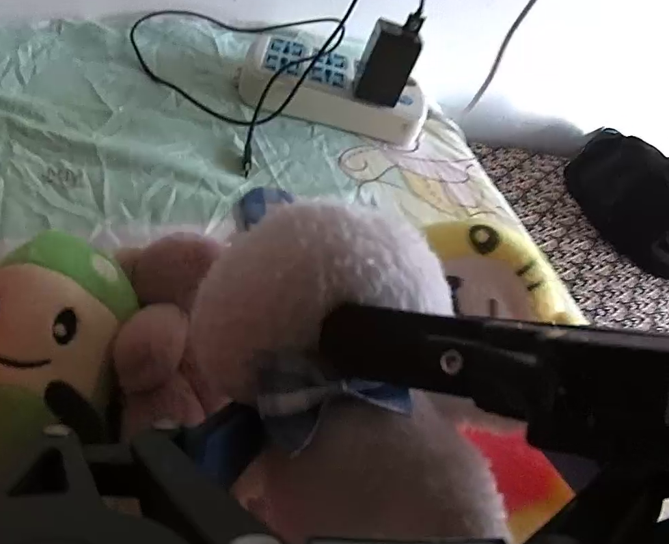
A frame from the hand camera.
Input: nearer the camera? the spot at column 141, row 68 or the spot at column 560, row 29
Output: the spot at column 141, row 68
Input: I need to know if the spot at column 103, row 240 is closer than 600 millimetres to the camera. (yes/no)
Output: yes
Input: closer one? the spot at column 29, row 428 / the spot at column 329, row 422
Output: the spot at column 329, row 422
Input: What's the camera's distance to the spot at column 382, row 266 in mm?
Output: 128 millimetres
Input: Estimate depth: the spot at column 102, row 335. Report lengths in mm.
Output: 178 millimetres
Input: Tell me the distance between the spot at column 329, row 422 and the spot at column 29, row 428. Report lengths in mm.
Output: 105 millimetres
